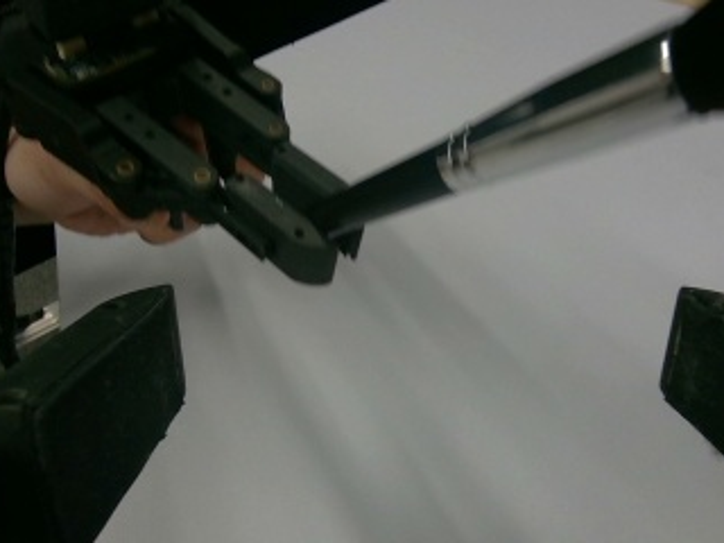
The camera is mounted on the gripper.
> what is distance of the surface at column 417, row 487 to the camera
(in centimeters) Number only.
18.9
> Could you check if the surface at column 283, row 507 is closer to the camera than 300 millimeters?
yes
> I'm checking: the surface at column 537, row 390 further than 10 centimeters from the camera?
yes
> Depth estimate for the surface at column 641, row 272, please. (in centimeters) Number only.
22.4
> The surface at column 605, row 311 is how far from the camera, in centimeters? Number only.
21.6
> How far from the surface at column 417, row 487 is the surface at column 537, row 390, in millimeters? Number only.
63
